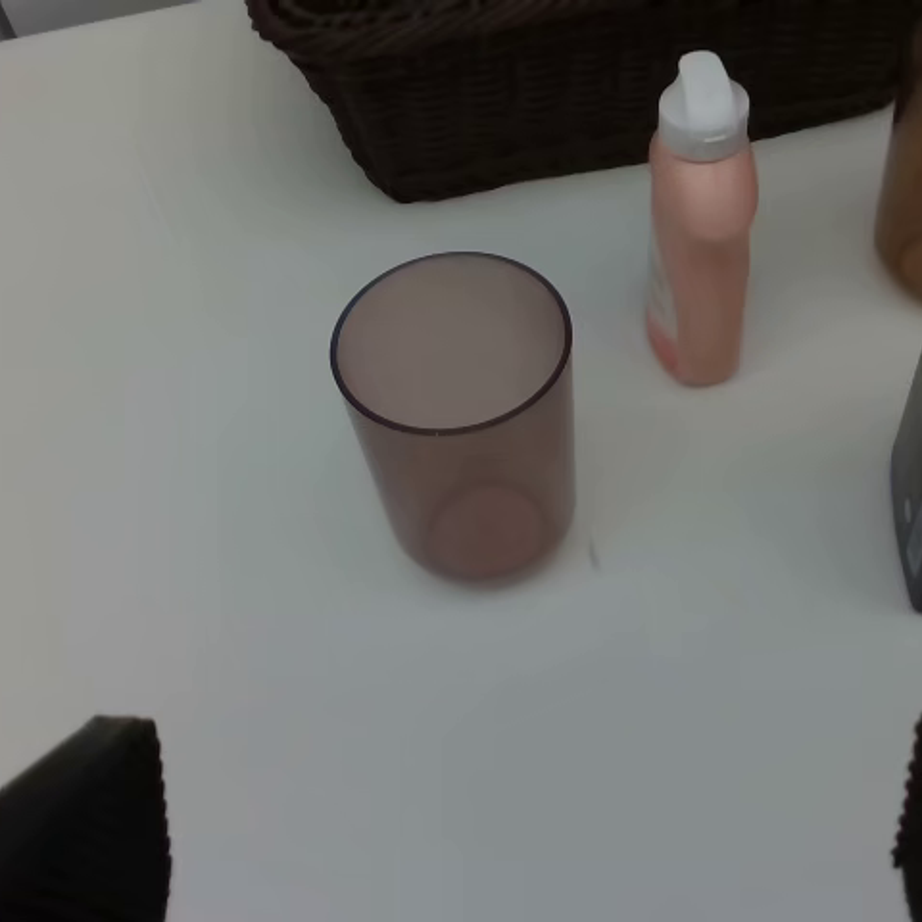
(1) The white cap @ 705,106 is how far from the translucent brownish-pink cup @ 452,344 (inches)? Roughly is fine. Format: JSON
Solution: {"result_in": 4}
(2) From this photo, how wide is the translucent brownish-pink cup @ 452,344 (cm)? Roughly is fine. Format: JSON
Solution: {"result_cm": 7}
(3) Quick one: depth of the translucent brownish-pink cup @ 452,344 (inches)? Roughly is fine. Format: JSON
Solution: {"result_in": 15}
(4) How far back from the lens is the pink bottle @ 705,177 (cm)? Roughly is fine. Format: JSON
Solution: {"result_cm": 37}
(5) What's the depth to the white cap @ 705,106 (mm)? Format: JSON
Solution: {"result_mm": 364}
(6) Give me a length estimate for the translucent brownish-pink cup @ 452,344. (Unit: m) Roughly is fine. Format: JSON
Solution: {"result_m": 0.11}
